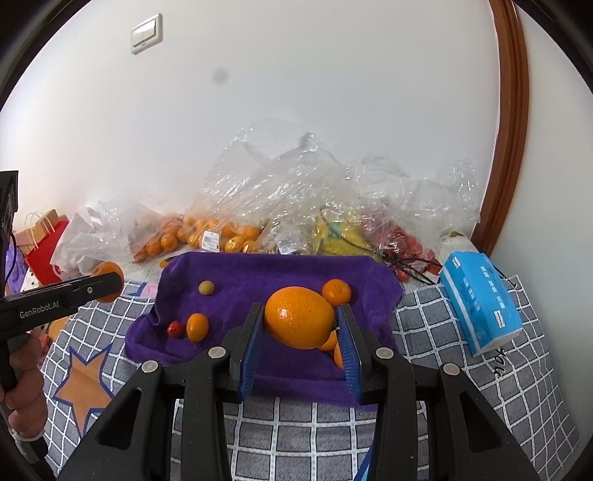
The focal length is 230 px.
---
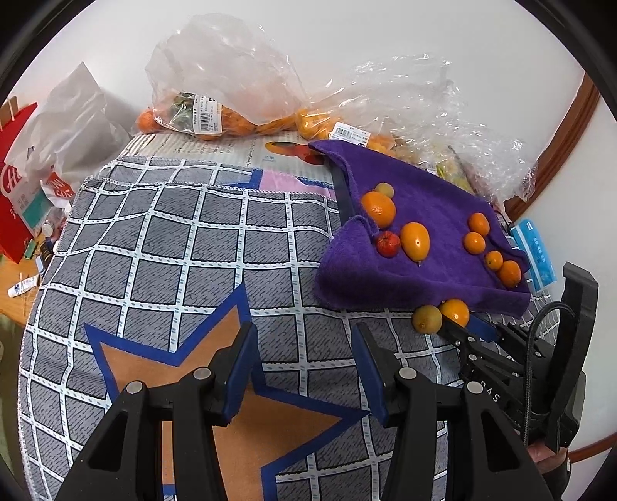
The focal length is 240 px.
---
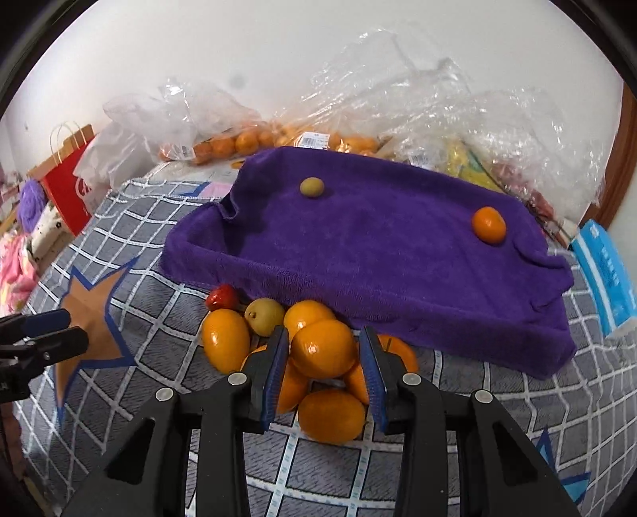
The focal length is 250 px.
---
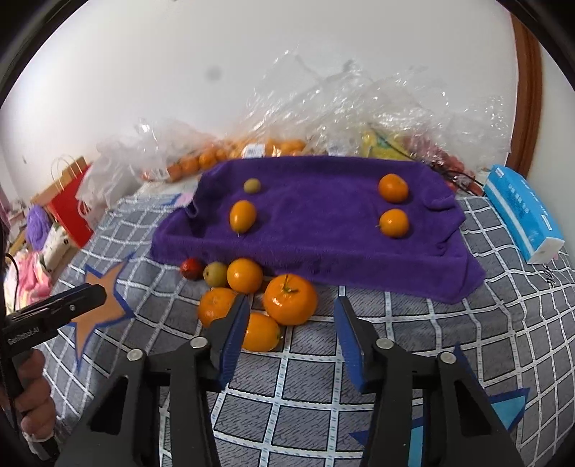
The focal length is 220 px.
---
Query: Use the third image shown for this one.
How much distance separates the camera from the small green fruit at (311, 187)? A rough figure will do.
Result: Roughly 26 cm.
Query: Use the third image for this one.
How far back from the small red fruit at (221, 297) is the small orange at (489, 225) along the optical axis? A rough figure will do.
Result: About 5 cm.
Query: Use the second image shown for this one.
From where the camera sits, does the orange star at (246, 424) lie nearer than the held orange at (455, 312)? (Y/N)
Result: Y.
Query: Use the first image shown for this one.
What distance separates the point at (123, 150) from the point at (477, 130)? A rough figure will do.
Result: I get 83 cm.
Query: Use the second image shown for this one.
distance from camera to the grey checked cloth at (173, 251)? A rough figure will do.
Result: It's 17 cm away.
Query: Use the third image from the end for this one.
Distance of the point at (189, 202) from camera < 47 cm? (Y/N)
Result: Y.
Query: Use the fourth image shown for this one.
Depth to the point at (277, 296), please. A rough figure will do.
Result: I'd say 17 cm.
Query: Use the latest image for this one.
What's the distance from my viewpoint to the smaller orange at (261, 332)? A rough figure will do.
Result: Estimated at 16 cm.
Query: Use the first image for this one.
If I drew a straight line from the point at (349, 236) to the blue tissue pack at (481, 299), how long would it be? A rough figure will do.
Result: Close to 24 cm.
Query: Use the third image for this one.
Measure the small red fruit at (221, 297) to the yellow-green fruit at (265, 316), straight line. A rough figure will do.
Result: Around 4 cm, point to point.
